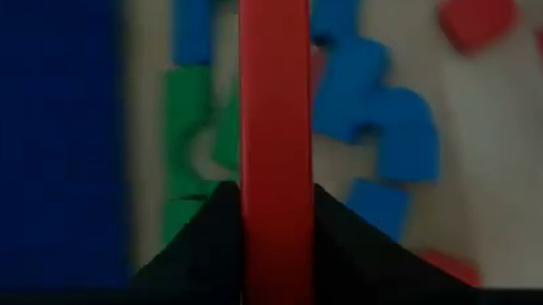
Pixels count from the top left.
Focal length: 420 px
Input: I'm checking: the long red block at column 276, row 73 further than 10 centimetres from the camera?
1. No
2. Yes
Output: 1. No
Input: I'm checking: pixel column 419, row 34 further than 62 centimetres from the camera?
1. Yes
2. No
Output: 2. No
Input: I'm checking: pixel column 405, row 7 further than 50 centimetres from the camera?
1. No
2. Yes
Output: 1. No
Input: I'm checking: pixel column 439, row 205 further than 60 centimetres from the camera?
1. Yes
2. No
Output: 2. No
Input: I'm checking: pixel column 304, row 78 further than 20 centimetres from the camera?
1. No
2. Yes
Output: 1. No
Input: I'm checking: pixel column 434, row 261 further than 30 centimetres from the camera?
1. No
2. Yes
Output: 1. No
